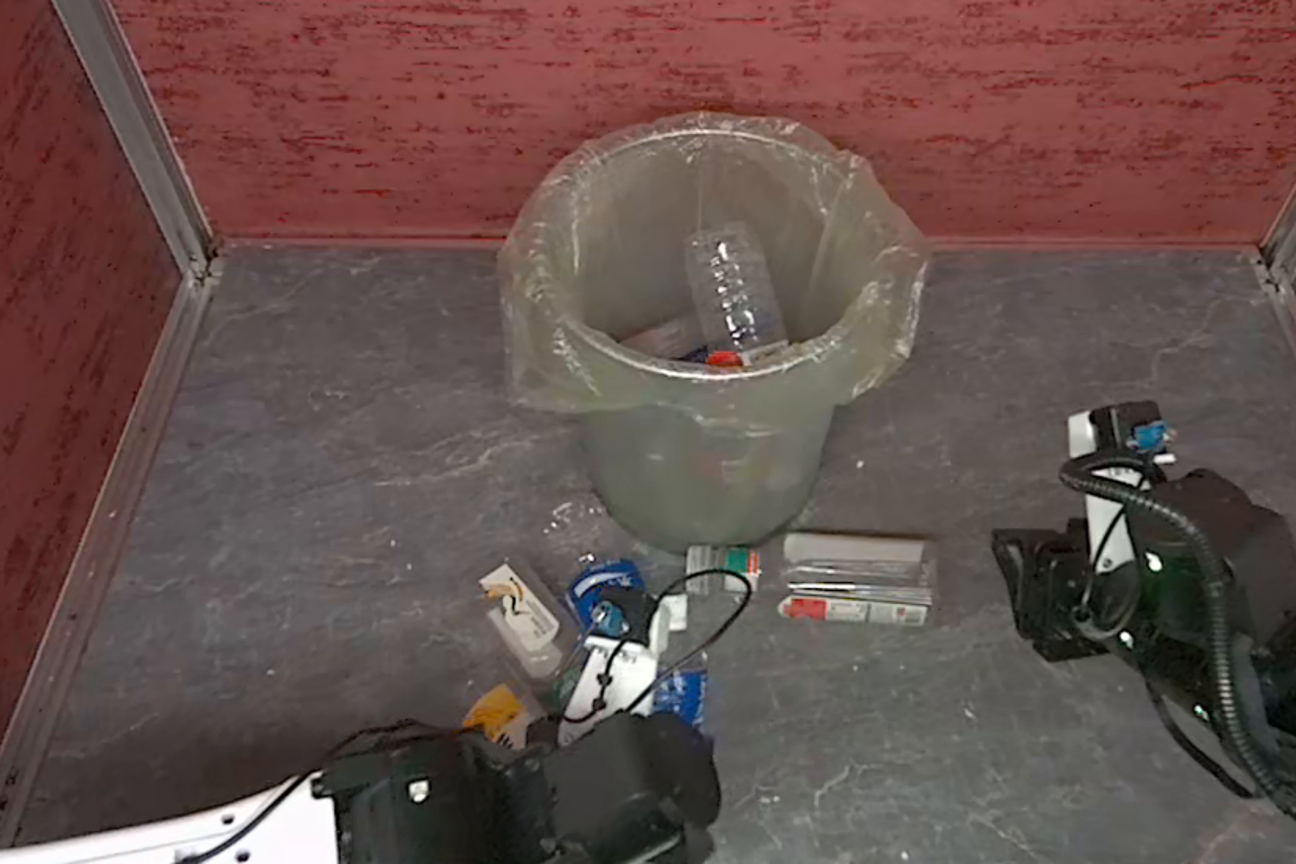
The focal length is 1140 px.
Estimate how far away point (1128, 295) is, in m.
1.20
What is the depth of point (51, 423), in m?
1.02
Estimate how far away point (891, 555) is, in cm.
97.7
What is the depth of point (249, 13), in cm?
104.8
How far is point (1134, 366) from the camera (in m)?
1.15
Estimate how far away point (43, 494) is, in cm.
100.8
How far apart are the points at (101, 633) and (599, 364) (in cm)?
52.0
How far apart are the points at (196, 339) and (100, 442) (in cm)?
14.1
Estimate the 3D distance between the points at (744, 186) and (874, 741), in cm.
46.0
